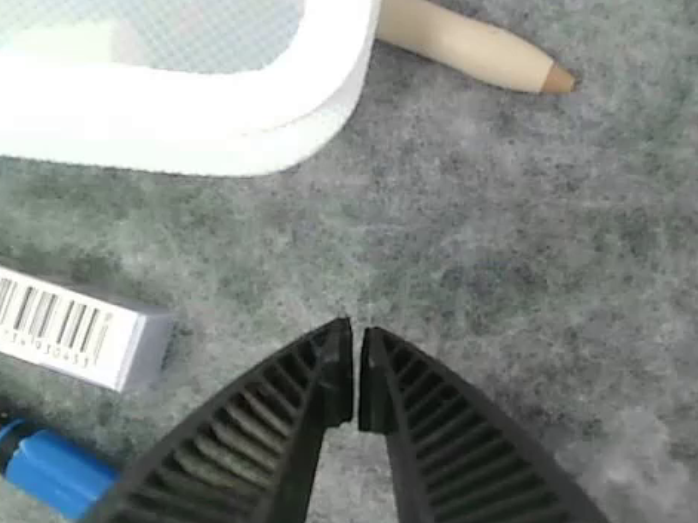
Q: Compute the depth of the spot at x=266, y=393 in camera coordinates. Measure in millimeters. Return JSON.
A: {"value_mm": 109}
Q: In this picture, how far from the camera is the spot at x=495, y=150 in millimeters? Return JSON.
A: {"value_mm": 135}
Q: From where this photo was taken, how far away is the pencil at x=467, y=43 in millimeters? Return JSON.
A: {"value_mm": 131}
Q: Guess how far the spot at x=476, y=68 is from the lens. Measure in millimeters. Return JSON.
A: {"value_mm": 133}
